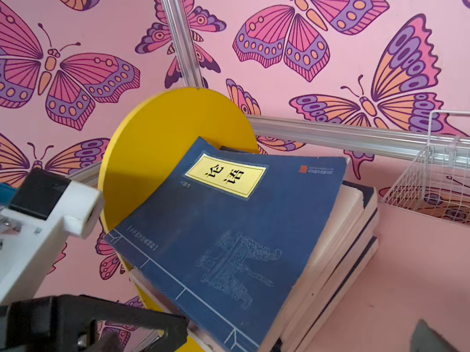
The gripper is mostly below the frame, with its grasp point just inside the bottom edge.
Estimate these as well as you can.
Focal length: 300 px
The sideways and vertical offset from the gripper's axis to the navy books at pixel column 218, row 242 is 3.4 cm left and 5.3 cm down.
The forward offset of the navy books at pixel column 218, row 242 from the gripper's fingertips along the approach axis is 11.9 cm.
